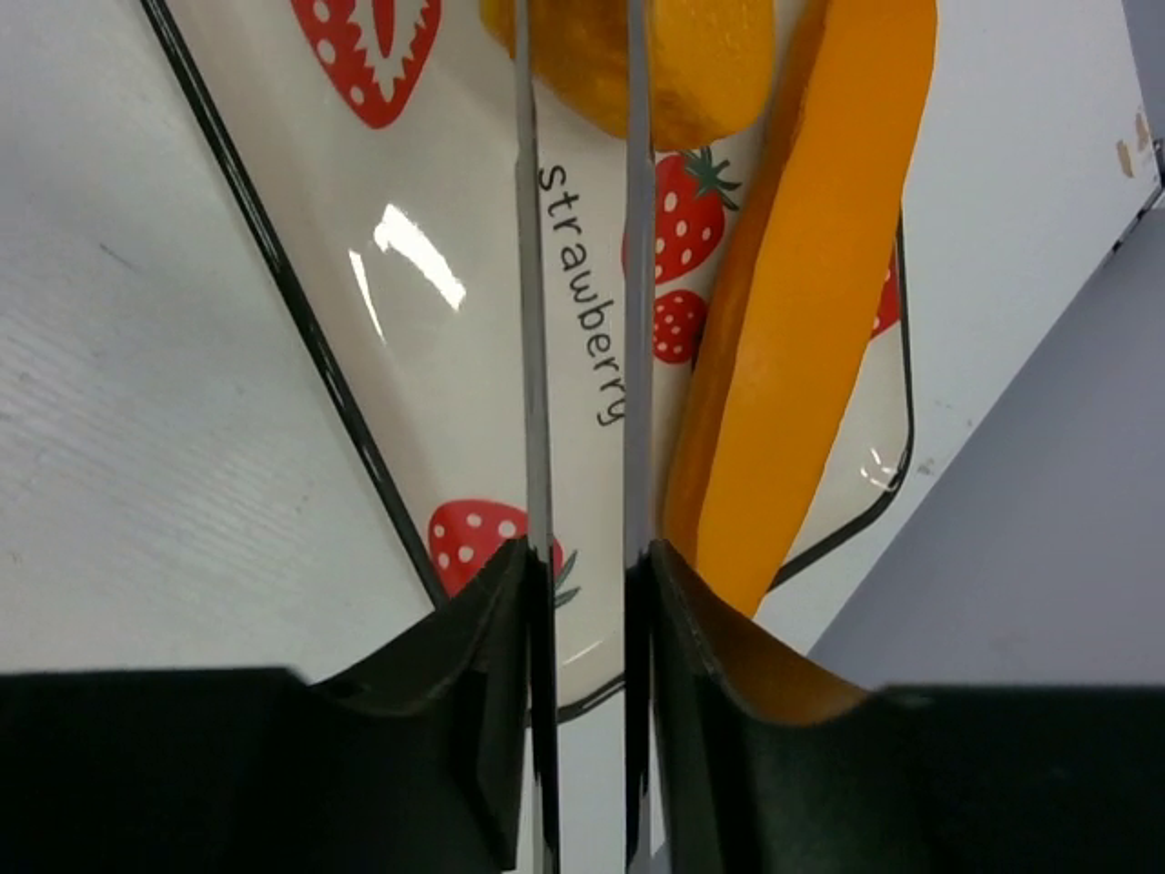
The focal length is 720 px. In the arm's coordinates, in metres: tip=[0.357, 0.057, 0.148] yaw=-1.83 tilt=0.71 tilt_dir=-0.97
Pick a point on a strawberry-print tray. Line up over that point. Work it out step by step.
Strawberry-print tray: at (357, 117)
Going straight down, the gripper lands at: (590, 534)
Offset right in the image ≈ -0.010 m
Offset up in the image ≈ 0.088 m
Image right, in the arm's axes = (cos(yaw), sin(yaw)) = (cos(-1.83), sin(-1.83)) = (-0.256, -0.967)
Image up, in the arm's axes = (-sin(yaw), cos(yaw)) = (0.967, -0.256)
Move = offset right · image right + offset up · image up = -0.010 · (-0.256, -0.967) + 0.088 · (0.967, -0.256) = (0.088, -0.013) m
Target = tip + move = (0.357, 0.057) + (0.088, -0.013) = (0.445, 0.044) m
Length of the move = √(0.088² + (-0.013)²) = 0.089 m
Lined up before the move (within 0.02 m)? 0.089 ≥ 0.02, so no
